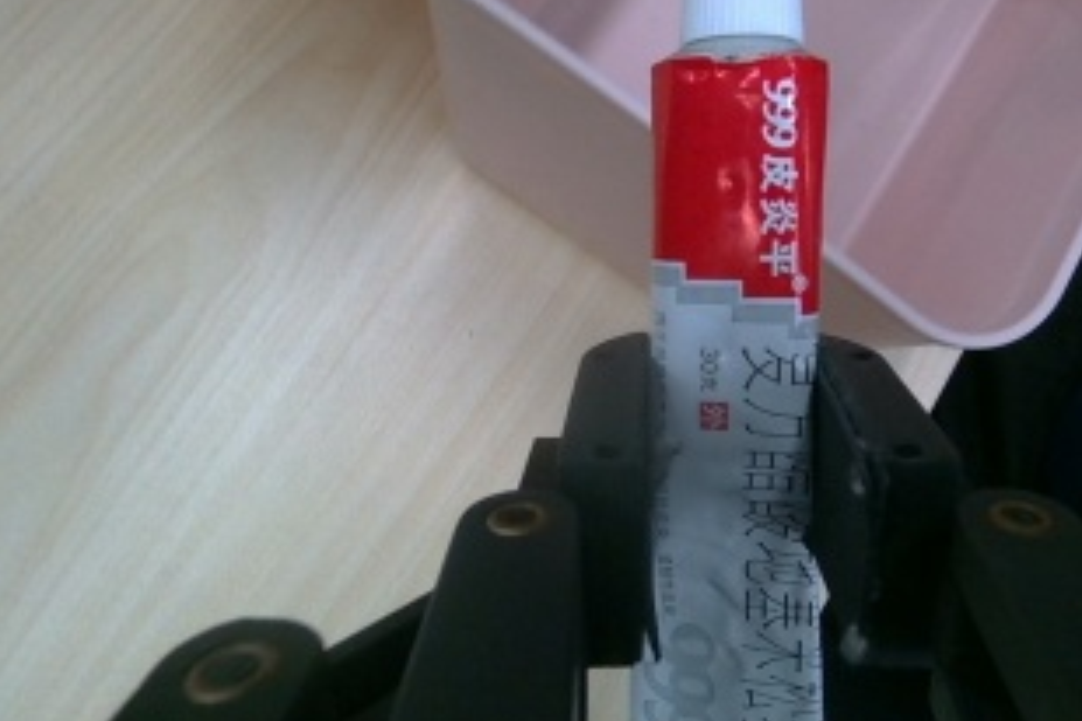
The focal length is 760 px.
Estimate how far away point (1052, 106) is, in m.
0.220
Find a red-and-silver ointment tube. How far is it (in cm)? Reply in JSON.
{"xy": [723, 712], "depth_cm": 9.5}
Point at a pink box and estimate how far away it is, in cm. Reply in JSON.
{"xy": [1006, 40], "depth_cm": 28.7}
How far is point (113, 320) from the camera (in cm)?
23.0
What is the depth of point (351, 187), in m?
0.249
